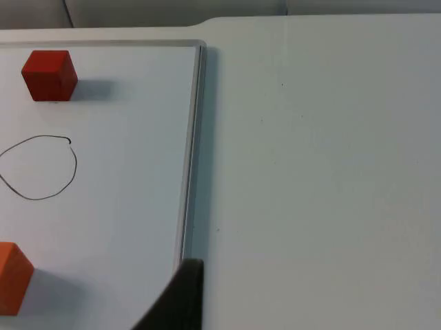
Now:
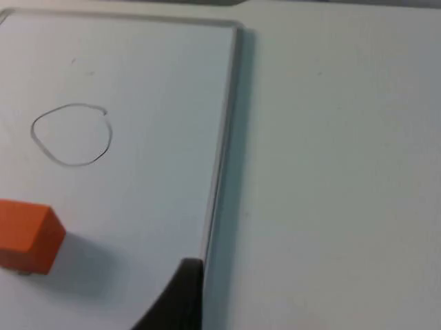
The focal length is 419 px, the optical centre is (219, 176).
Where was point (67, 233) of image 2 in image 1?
[35, 270]
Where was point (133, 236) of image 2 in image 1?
[104, 266]
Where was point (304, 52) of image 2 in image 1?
[267, 65]
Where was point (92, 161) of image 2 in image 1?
[58, 193]
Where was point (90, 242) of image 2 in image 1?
[59, 277]
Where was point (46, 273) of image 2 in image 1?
[15, 314]
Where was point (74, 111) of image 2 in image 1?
[38, 143]
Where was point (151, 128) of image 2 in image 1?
[118, 153]
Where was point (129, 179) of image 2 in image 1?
[97, 207]
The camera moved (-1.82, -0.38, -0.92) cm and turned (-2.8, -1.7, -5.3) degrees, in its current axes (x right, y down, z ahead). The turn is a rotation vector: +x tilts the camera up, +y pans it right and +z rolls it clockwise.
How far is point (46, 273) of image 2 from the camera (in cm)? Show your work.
In image 1: (15, 314)
Lens distortion: small
With the camera's turn undone = (15, 314) rotated by (2.8, 1.7, 5.3) degrees = (22, 272)
Shift in x = 22 - 46 = -24 px
Pixels from centre = 22 - 219 = -197 px
Depth = (focal length * move right - pixels from centre * move ahead) / shift = (419 * (-1.82) - (-197) * (-0.92)) / (-24) = (-762.58 - 181.24) / (-24) = -943.82 / (-24) = 39.3 cm
